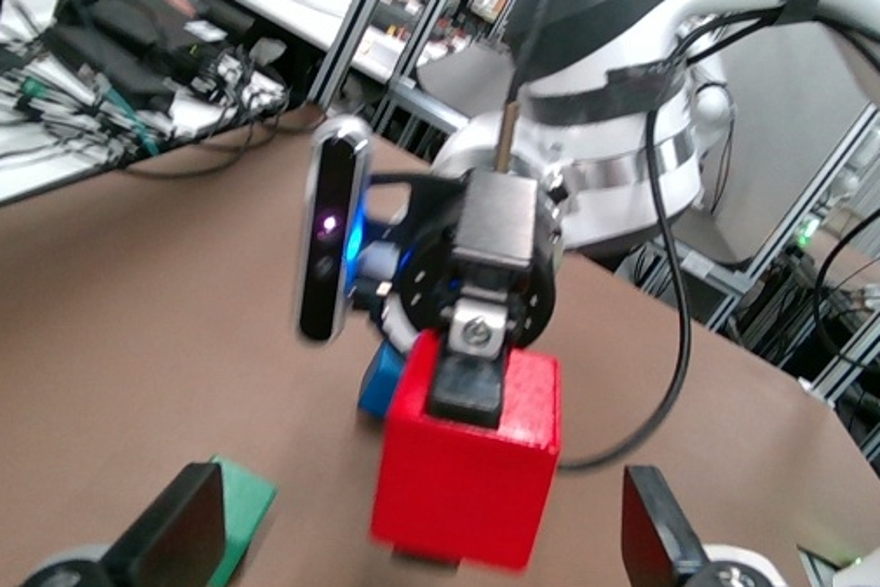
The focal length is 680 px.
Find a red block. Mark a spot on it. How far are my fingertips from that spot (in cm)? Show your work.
Where the fingertips would meet: pixel (426, 479), depth: about 16.4 cm
Red block: pixel (460, 495), depth: about 30.7 cm
Forward = object depth - fingertip depth = 30.7 - 16.4 = 14.3 cm
Right of the fingertips: about 0.7 cm
Down from the fingertips: about 6.2 cm
Total distance = sqrt(forward^2 + right^2 + down^2) = sqrt(14.3^2 + 0.7^2 + 6.2^2) = 15.6 cm
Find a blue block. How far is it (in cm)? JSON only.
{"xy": [384, 371], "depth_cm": 61.1}
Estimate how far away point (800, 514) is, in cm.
89.8
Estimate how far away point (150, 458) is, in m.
0.48
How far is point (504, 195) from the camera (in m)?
0.38
